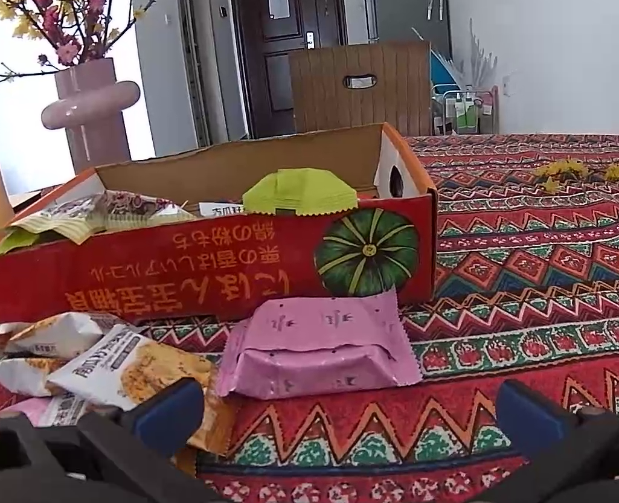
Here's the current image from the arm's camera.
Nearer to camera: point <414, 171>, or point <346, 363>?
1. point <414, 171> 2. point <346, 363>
2.
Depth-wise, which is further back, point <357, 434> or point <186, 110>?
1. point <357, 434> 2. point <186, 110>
2.
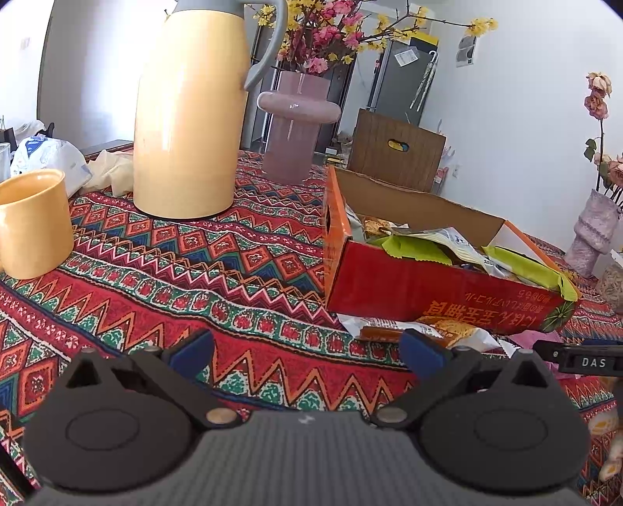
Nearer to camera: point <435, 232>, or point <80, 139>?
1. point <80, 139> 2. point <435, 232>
2.
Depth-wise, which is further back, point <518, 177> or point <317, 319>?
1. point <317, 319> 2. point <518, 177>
2.
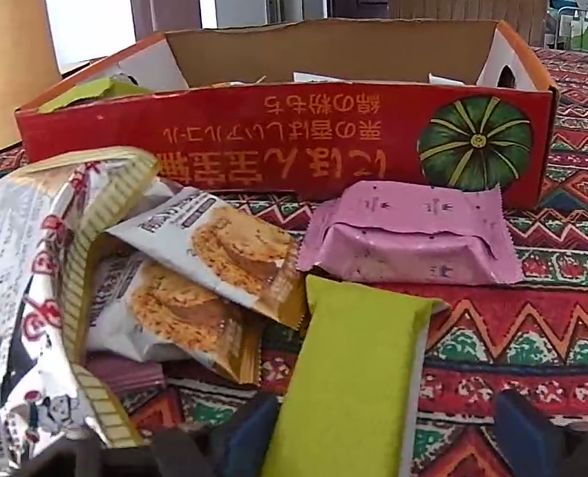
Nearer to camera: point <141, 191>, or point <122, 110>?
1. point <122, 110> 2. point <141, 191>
2.
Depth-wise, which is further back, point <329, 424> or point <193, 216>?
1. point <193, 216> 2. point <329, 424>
1.
